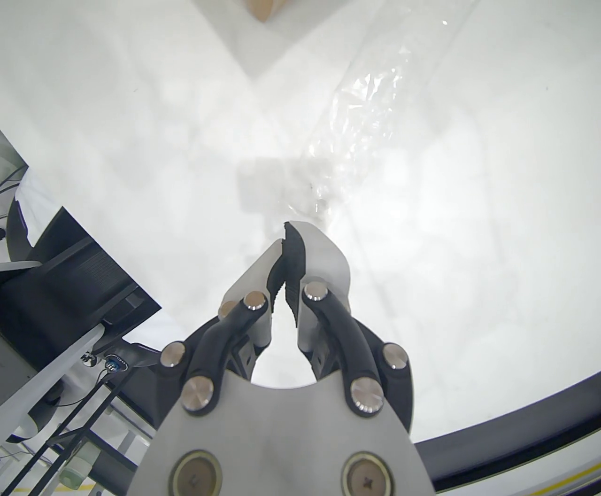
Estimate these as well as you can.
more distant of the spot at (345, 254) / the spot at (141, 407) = spot at (141, 407)
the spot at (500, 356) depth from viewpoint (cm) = 20
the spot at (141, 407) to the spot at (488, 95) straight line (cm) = 173
